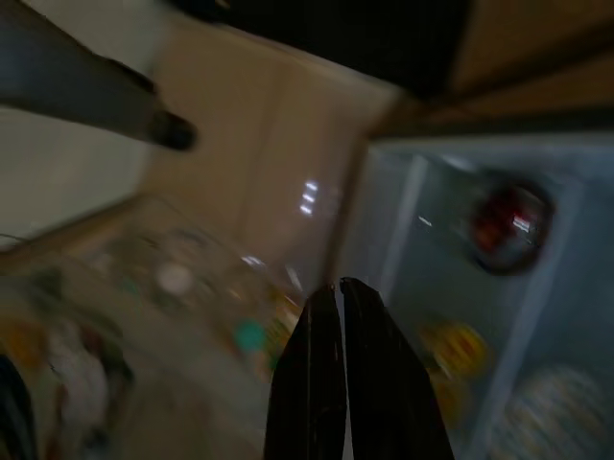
What's the distance from my viewpoint to the spot at (282, 57)? No need to be exact.
Answer: 85 centimeters
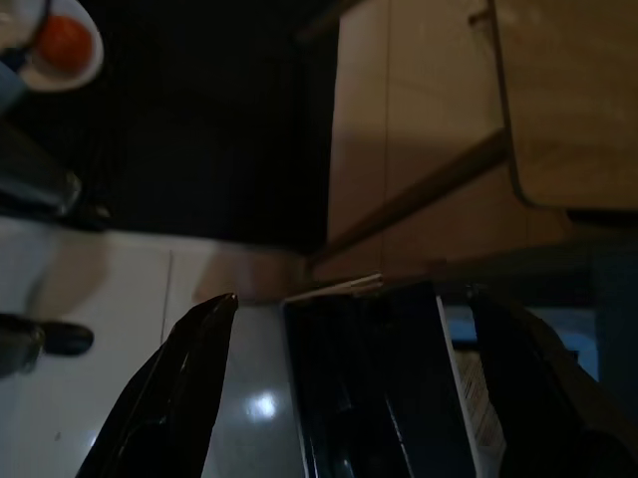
What's the distance from my viewpoint to the spot at (595, 385)? No need to be exact.
Answer: 7 centimeters
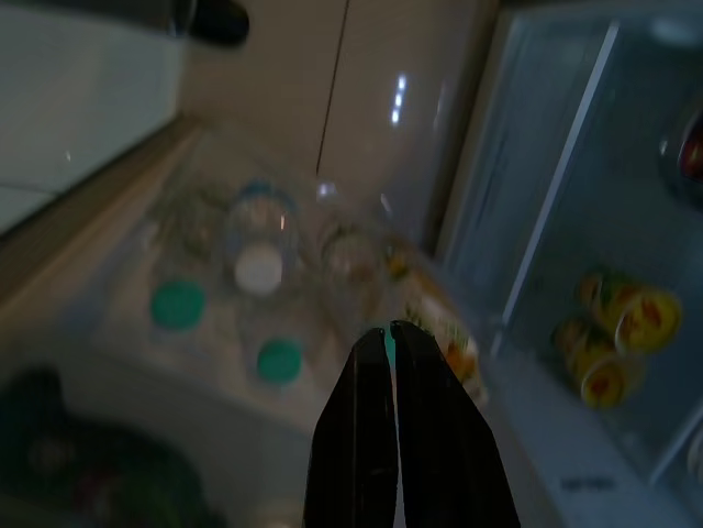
What's the distance from my viewpoint to the spot at (334, 70)? No need to be exact.
Answer: 74 centimeters
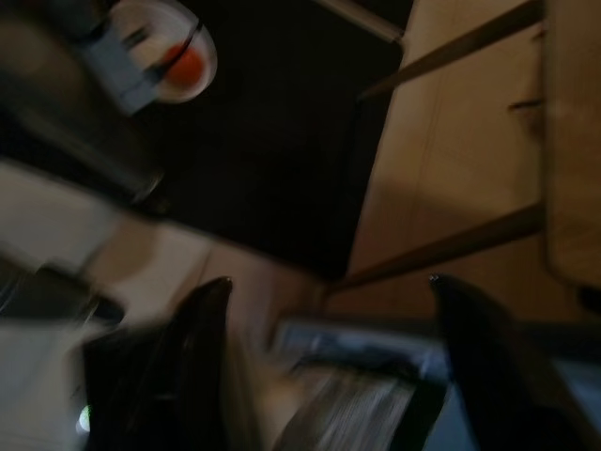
What's the distance from my viewpoint to the spot at (151, 361)? No need to be exact.
Answer: 8 centimeters
